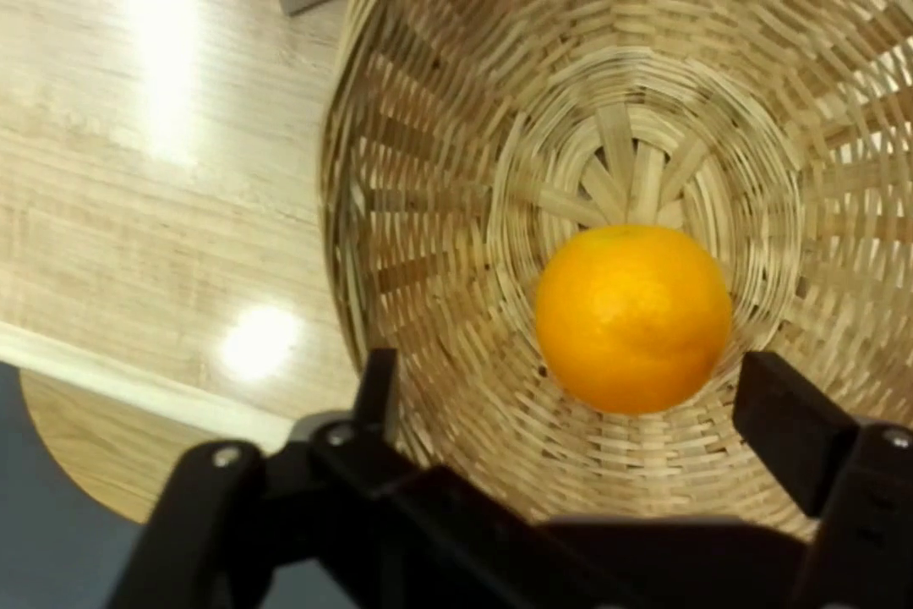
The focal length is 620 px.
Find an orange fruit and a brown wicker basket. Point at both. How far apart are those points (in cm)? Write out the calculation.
Orange fruit: pixel (633, 321), depth ≈ 16.1 cm
Brown wicker basket: pixel (869, 288), depth ≈ 18.0 cm
Offset in the image plane ≈ 7.4 cm
Depth offset = 18.0 - 16.1 = 1.9 cm
Straight-line distance = √(offset in the image plane² + depth offset²) = √(7.4² + 1.9²) = 7.6 cm
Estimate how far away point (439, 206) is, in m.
0.203
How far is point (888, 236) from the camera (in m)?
0.173
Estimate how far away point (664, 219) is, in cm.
20.6
